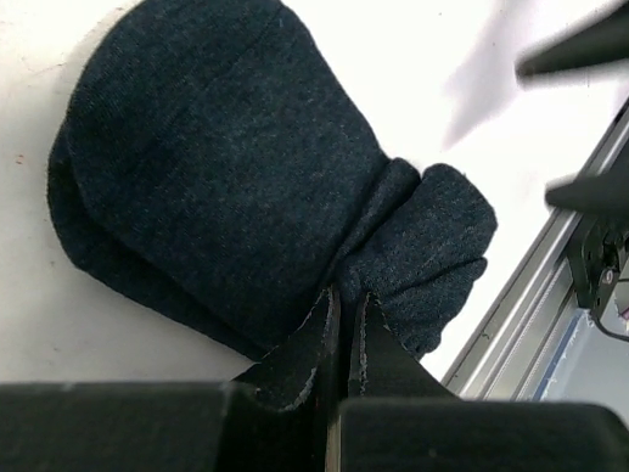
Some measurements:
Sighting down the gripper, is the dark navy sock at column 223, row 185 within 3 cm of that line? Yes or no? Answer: No.
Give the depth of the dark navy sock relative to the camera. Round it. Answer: Approximately 12 cm.
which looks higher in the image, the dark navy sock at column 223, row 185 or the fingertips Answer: The dark navy sock at column 223, row 185.
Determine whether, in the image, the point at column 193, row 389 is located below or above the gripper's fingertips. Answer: Below.
